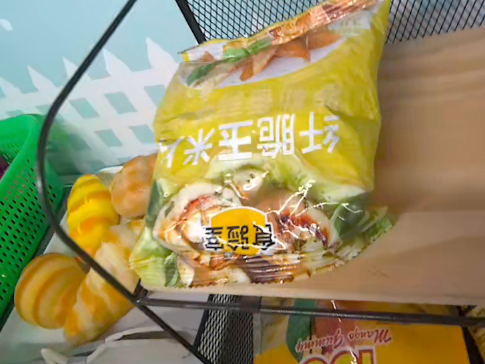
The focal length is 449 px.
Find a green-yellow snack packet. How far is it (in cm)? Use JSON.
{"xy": [271, 153], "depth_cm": 18.6}
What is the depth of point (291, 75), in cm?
19.9
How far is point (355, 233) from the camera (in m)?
0.18
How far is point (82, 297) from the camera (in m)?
0.42
